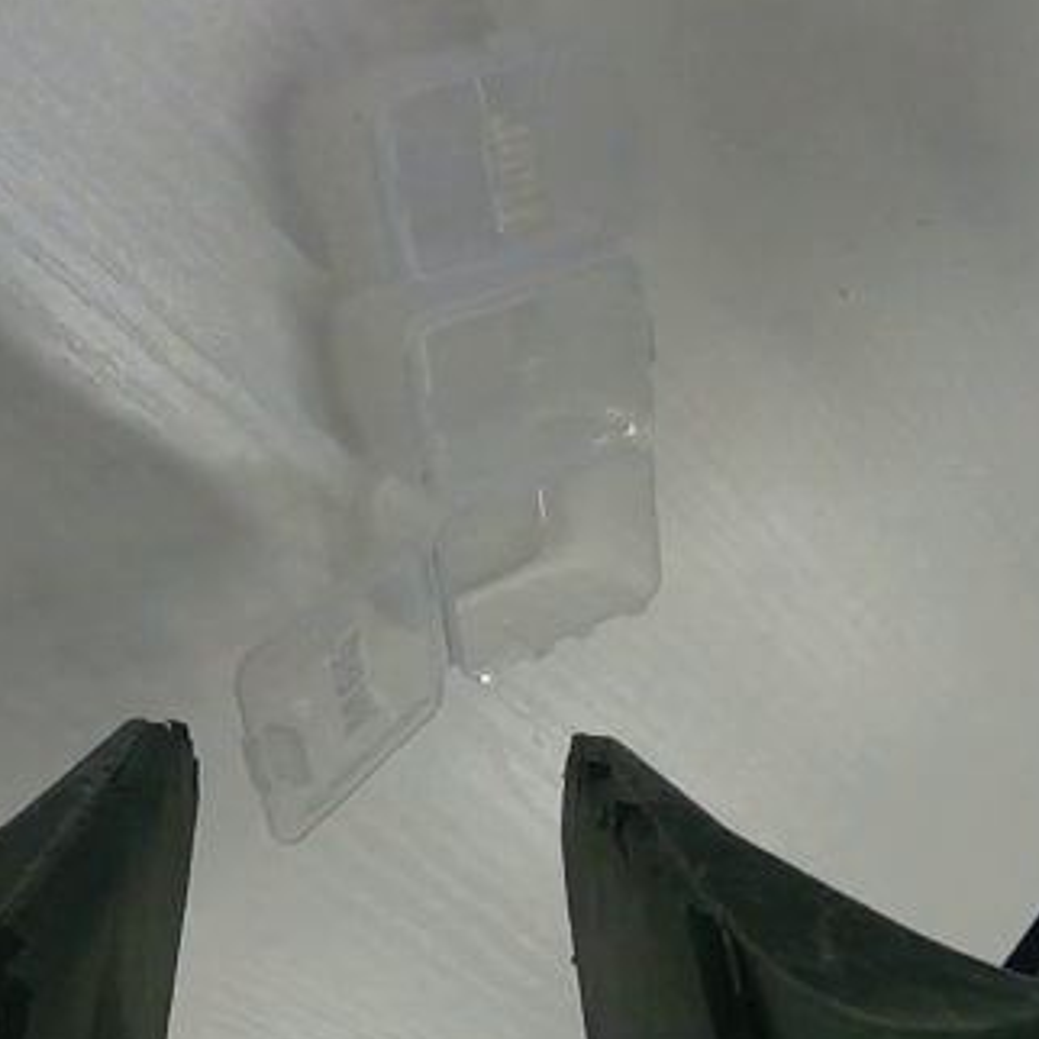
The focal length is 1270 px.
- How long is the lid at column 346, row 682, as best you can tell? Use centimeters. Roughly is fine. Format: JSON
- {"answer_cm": 4}
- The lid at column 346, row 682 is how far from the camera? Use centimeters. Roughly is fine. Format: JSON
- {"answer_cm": 20}
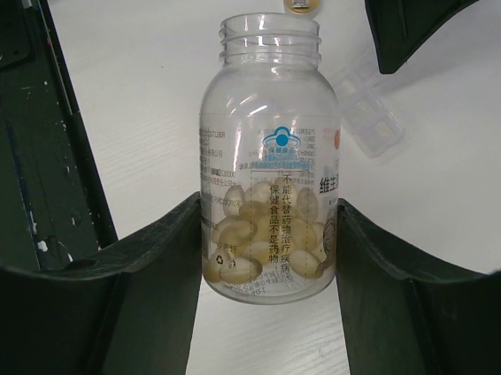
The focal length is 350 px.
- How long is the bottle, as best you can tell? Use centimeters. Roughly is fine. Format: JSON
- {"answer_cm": 9}
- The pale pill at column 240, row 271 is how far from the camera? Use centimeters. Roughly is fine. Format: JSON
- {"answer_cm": 11}
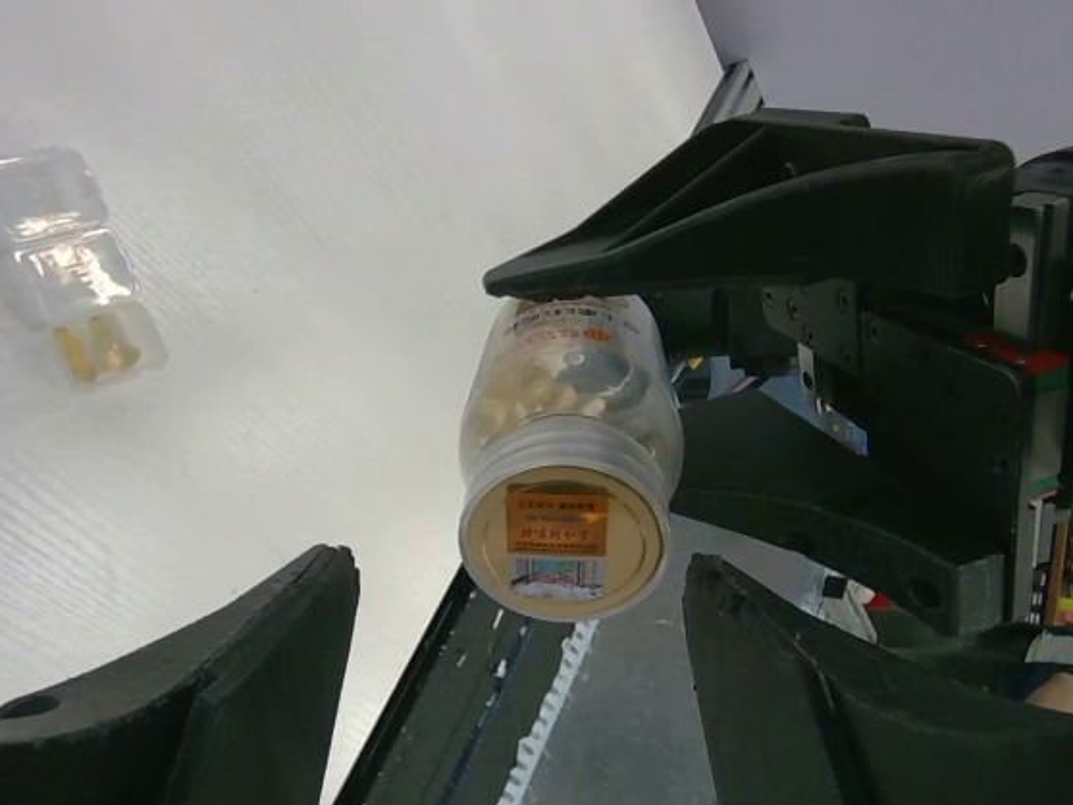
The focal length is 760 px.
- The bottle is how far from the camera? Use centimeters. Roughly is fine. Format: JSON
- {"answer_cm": 14}
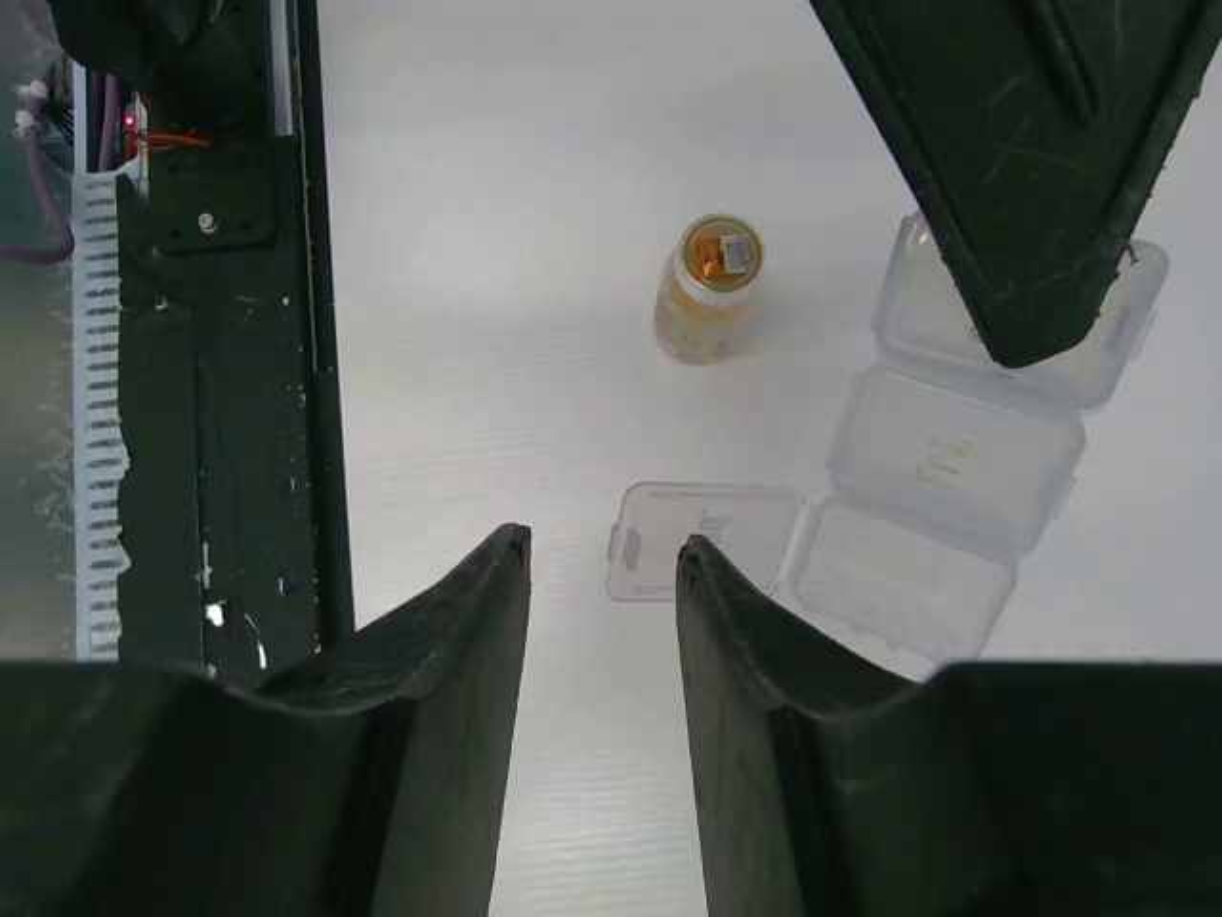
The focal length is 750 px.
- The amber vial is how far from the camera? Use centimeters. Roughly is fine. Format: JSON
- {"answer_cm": 33}
